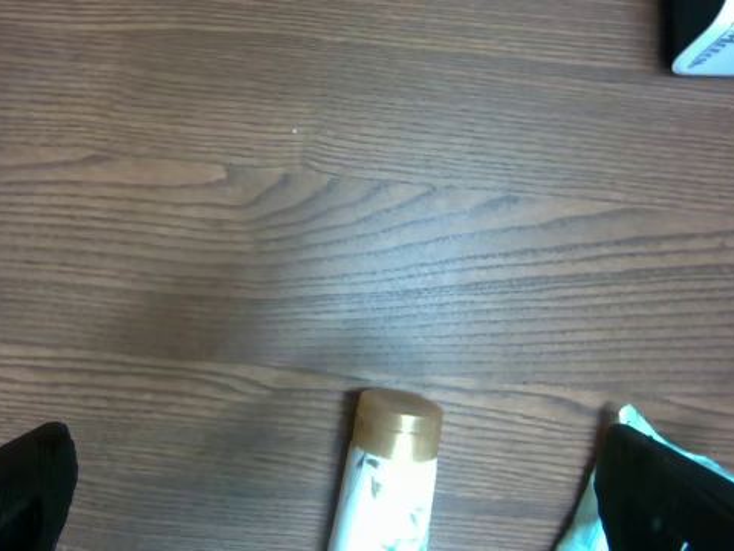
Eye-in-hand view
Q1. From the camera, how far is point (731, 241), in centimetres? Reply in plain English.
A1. Somewhere near 34.0 cm.

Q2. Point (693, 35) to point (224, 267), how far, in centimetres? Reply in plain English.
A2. They're about 31.3 cm apart.

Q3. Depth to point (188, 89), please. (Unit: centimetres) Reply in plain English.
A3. Maybe 30.6 cm.

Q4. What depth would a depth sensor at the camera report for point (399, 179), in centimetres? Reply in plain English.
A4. The camera is 31.7 cm from point (399, 179).

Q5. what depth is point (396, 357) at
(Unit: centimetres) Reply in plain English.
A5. 31.0 cm.

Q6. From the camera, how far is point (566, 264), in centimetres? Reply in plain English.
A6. It's about 32.6 cm away.

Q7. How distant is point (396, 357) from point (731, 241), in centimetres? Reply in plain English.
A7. roughly 23.3 cm

